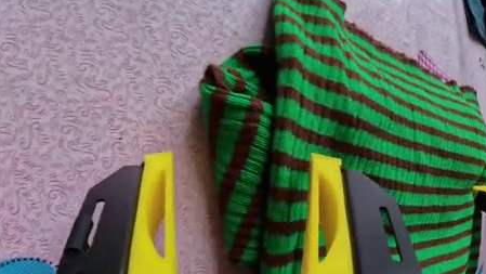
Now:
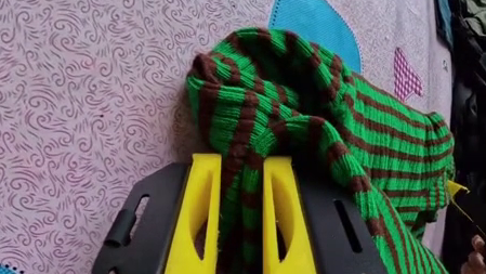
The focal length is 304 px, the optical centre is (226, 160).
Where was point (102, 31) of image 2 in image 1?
[117, 70]
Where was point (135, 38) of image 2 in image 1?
[146, 72]
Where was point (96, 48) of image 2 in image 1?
[113, 83]
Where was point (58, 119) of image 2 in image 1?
[85, 143]
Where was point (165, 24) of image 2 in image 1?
[171, 57]
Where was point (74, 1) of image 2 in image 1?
[92, 47]
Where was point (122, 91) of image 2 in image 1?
[137, 117]
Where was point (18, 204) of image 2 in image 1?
[54, 210]
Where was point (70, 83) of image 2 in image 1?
[93, 114]
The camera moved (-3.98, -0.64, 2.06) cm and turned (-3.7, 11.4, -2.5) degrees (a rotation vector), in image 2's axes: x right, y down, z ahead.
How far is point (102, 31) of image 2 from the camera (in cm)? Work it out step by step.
Match in image 1: (117, 70)
Lens distortion: too large to triangulate
Estimated depth ≈ 15.6 cm
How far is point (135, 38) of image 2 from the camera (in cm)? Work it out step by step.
Match in image 1: (146, 72)
Lens distortion: too large to triangulate
Estimated depth ≈ 16.8 cm
